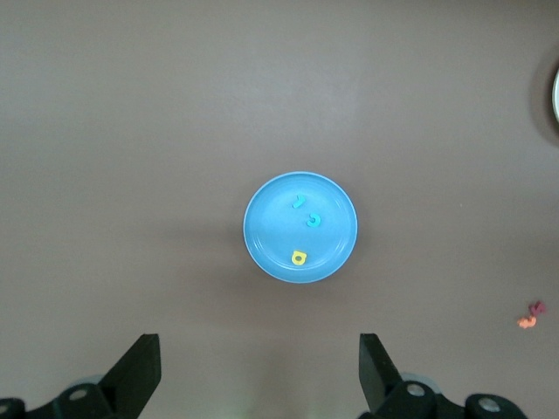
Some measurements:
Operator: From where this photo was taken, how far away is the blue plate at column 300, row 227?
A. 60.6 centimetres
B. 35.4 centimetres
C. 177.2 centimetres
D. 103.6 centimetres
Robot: A.
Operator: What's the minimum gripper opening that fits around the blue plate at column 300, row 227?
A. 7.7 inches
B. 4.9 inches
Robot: A.
